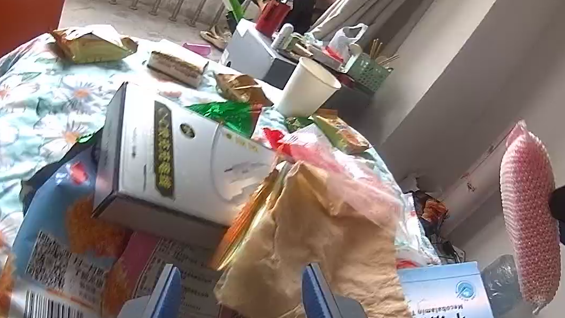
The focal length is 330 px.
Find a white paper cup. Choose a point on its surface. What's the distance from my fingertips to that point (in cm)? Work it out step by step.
Where the fingertips would meet: pixel (242, 277), depth: about 13.1 cm
White paper cup: pixel (310, 84), depth: about 43.6 cm
Ahead = object depth - fingertip depth = 43.6 - 13.1 = 30.5 cm
Right of the fingertips: about 9.4 cm
Down from the fingertips: about -18.4 cm
Distance = sqrt(ahead^2 + right^2 + down^2) = sqrt(30.5^2 + 9.4^2 + (-18.4)^2) = 36.8 cm
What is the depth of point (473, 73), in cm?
119.0
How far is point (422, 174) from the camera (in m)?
1.733
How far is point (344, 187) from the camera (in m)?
0.235
